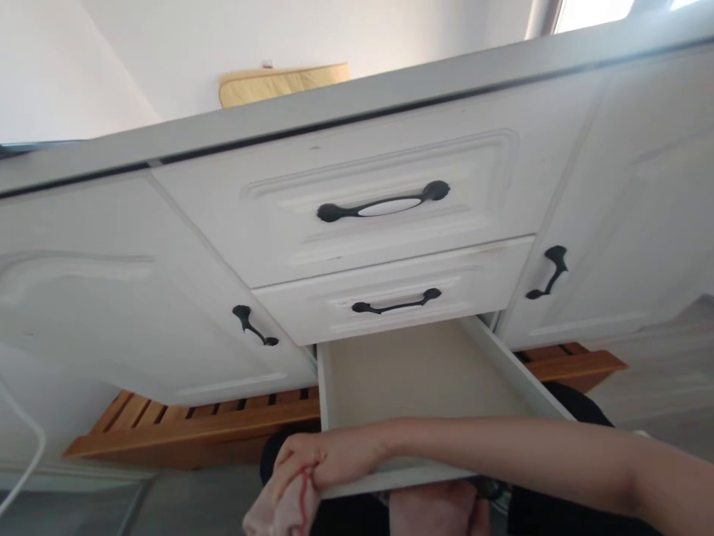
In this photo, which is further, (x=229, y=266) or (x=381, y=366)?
(x=381, y=366)

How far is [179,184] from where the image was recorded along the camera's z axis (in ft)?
0.635

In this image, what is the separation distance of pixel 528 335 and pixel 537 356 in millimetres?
177

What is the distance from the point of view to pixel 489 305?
438 millimetres

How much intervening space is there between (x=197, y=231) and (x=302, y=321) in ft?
0.773

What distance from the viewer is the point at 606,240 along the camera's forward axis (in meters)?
0.351

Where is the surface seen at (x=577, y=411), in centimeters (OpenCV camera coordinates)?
(49.9, 43.4, 57.6)

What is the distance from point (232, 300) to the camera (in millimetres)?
327

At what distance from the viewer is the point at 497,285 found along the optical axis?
1.299ft

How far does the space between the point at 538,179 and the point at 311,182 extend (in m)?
0.242

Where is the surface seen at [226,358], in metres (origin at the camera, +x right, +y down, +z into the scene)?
(-0.261, 0.242, 0.447)

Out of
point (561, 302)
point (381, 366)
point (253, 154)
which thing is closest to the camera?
point (253, 154)

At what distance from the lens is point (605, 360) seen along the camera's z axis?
1.934 ft

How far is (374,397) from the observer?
0.584 meters

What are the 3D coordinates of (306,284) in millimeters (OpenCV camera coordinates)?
(-72, 30, 321)

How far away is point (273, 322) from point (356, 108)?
1.209 ft

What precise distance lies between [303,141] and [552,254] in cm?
37.5

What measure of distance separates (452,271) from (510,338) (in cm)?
32.9

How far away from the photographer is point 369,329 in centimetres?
42.8

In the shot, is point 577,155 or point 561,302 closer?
point 577,155

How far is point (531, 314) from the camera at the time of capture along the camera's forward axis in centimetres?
48.0

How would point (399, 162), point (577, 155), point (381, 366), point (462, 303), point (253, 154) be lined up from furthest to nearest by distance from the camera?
point (381, 366), point (462, 303), point (577, 155), point (399, 162), point (253, 154)
